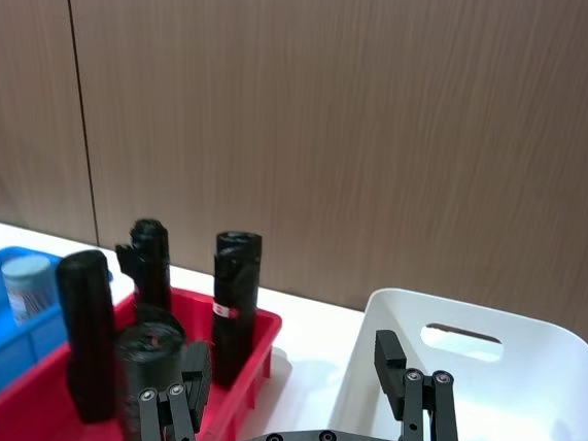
Prompt: Camera distance of the jar located at (27, 287), in cm? Round it.
Response: Roughly 46 centimetres

Prompt: Camera distance of the point at (586, 228), in cm? Round it.
Response: Roughly 47 centimetres

Prompt: Camera distance of the point at (498, 111), in cm? Round it.
Response: Roughly 46 centimetres

Prompt: Camera distance of the point at (189, 277), in cm? Round it.
Response: Roughly 65 centimetres

Prompt: Camera distance of the point at (422, 81), in cm? Round it.
Response: Roughly 47 centimetres

Prompt: Camera distance of the point at (330, 100), in cm? Round it.
Response: Roughly 51 centimetres

Prompt: How much distance separates the camera from the point at (268, 425), in cm? Round it.
Response: Roughly 40 centimetres

Prompt: Can you tell if the point at (474, 43) is more than 24 centimetres away from the camera?
Response: Yes

